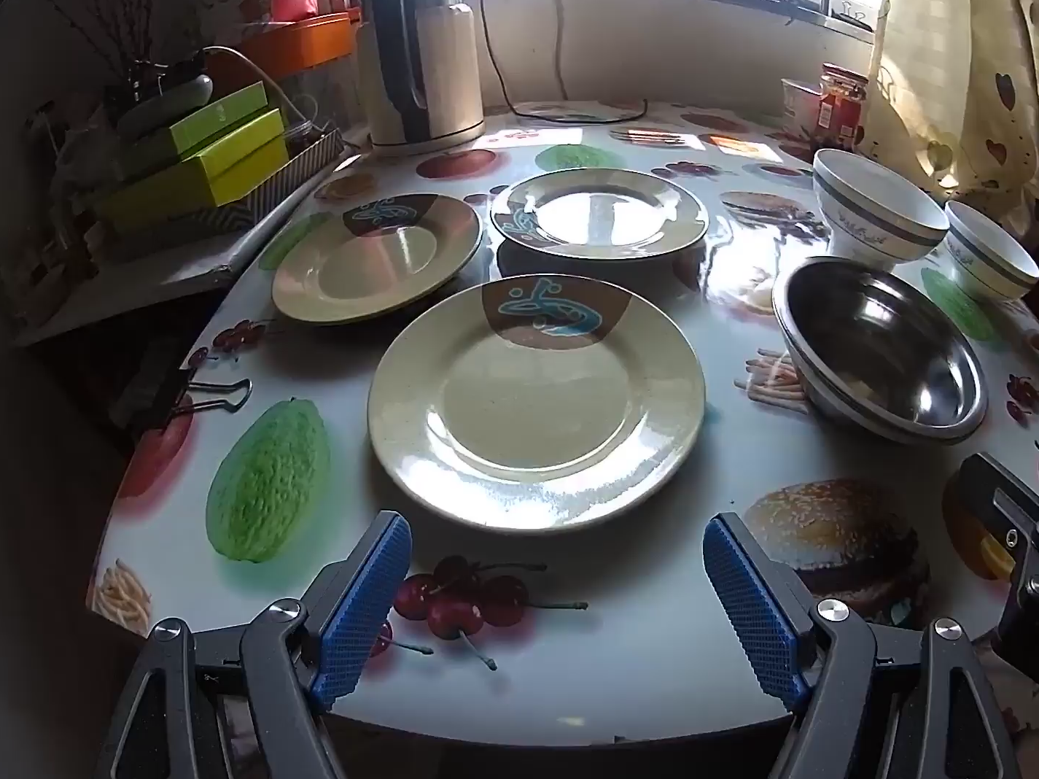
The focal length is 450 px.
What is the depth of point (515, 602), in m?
0.144
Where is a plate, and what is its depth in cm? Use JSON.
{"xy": [534, 402], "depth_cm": 19.8}
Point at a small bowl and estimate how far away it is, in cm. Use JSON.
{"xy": [882, 221], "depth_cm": 20.3}
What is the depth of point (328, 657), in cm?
6.2
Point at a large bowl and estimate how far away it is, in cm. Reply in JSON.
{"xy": [878, 356], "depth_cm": 20.6}
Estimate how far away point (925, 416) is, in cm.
17.4
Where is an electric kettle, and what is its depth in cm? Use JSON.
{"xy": [416, 33], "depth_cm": 33.6}
